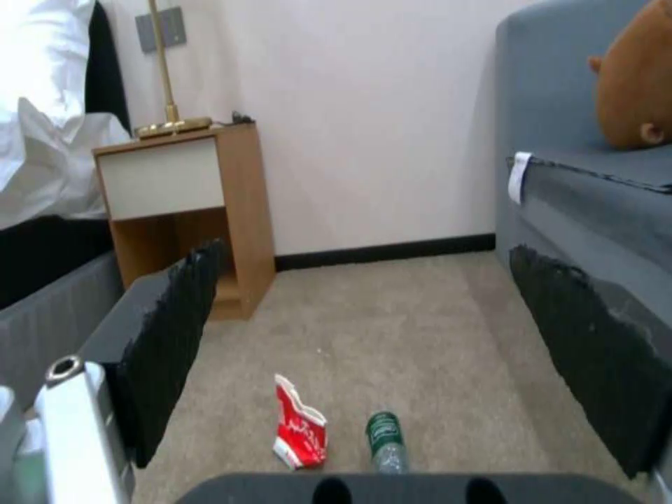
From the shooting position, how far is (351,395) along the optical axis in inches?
28.71

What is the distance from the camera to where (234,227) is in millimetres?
1015

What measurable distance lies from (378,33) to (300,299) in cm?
71.7

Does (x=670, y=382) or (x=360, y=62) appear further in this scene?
(x=360, y=62)

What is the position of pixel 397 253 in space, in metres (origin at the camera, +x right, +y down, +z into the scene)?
(0.229, 0.002, 1.291)

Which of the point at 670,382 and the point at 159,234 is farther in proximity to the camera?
the point at 159,234

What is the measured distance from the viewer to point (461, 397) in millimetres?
677

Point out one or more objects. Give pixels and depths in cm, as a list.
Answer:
- crushed red-and-white carton [299, 432]: 62.4 cm
- small green-labelled bottle [386, 439]: 53.7 cm

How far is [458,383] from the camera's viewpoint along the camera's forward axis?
28.02 inches

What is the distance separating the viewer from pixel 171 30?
122.8cm

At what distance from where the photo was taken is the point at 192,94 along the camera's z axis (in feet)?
4.157

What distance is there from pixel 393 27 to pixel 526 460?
3.299 ft

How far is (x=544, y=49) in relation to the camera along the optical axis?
0.951 metres

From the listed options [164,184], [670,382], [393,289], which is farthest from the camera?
[393,289]

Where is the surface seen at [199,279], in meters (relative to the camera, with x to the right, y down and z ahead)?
(-0.042, 0.006, 0.105)

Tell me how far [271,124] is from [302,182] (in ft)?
0.635

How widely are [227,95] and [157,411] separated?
1307mm

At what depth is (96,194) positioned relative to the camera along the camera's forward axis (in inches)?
41.89
